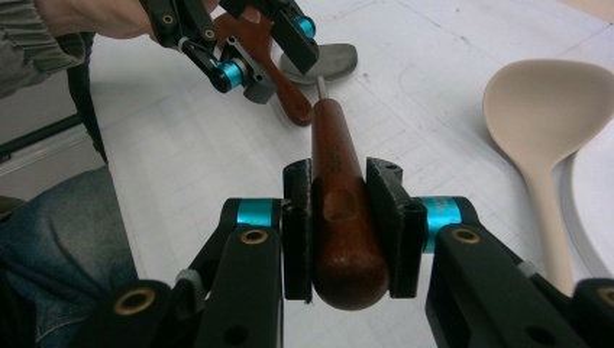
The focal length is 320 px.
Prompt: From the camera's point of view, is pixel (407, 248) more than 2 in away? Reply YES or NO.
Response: YES

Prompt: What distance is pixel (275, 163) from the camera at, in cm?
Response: 27 cm

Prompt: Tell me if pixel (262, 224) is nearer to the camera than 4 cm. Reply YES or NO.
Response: NO

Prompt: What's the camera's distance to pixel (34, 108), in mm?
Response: 1366 mm

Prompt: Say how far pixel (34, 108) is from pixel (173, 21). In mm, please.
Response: 1650 mm

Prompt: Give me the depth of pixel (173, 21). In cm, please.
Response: 17 cm

